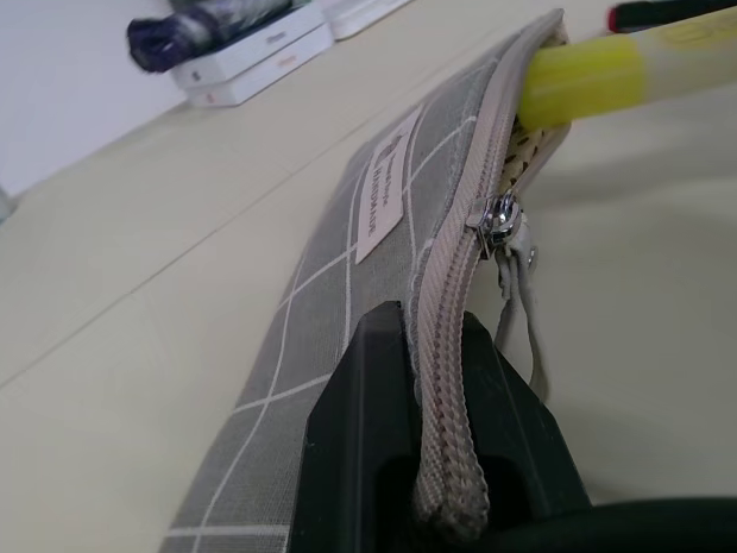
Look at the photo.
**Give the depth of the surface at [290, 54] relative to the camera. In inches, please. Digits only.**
20.8

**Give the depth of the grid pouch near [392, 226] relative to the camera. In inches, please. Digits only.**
5.0

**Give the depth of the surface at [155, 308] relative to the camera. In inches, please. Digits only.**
9.5

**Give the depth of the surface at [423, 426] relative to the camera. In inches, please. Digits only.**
2.4

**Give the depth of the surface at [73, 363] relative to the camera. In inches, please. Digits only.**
8.9

